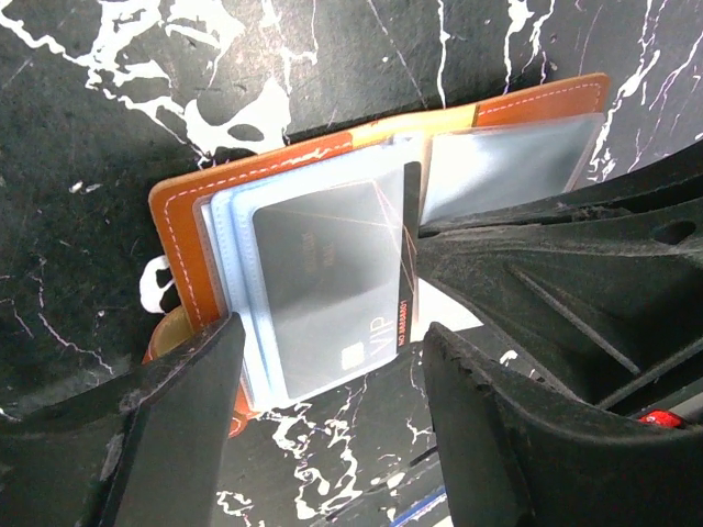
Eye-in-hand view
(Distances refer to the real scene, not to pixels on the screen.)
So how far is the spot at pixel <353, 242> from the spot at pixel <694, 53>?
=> 180 mm
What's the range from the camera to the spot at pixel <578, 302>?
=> 147 mm
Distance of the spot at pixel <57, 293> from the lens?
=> 120 mm
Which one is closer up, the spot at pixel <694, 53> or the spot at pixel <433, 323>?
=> the spot at pixel <433, 323>
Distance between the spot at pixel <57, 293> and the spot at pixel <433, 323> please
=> 105 mm
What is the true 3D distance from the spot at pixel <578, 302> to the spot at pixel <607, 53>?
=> 100 mm
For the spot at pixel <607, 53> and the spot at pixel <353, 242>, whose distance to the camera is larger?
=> the spot at pixel <607, 53>
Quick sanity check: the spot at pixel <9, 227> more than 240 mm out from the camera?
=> no
